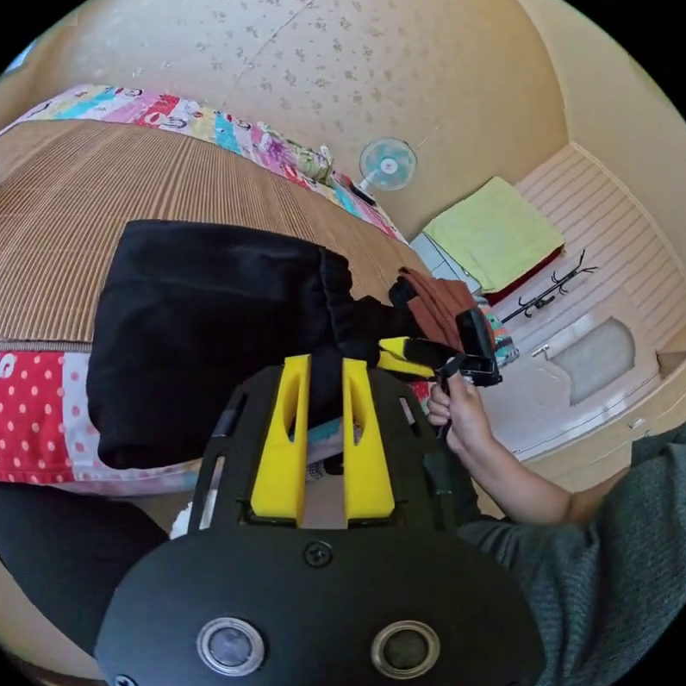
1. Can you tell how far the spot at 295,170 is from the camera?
The depth is 88.2 cm.
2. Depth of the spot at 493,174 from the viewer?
It's 157.3 cm away.
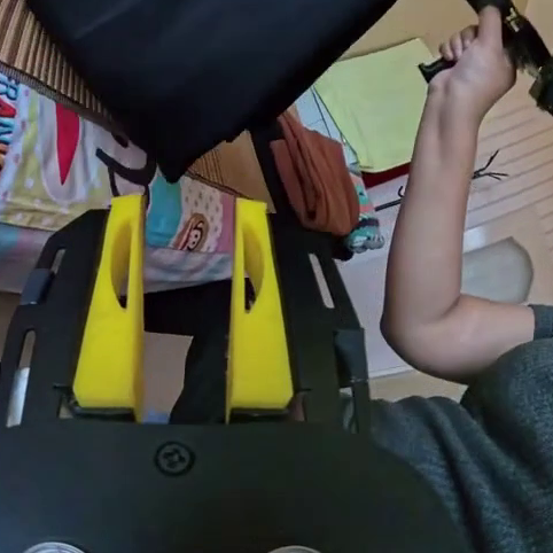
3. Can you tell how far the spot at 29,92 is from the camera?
The depth is 17.0 cm.
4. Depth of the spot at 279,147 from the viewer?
It's 69.5 cm away.
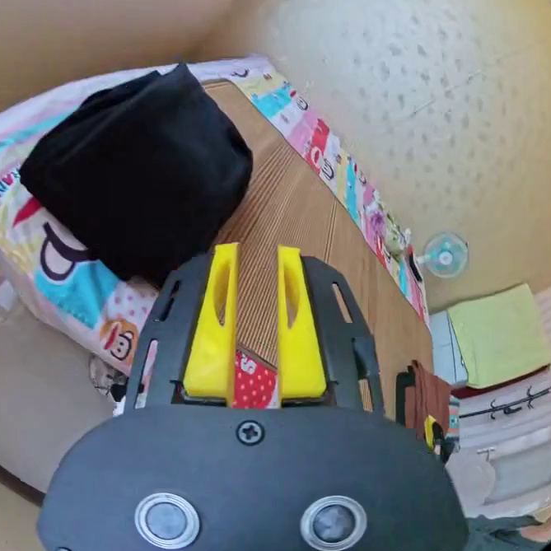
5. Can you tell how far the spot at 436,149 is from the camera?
The depth is 114.6 cm.
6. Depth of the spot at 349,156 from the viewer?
It's 133.1 cm away.
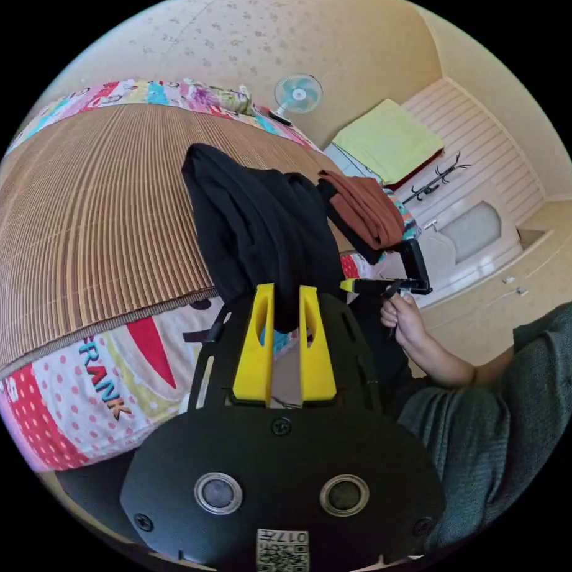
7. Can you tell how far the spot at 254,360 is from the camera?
The depth is 7.3 cm.
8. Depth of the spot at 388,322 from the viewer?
It's 29.5 cm away.
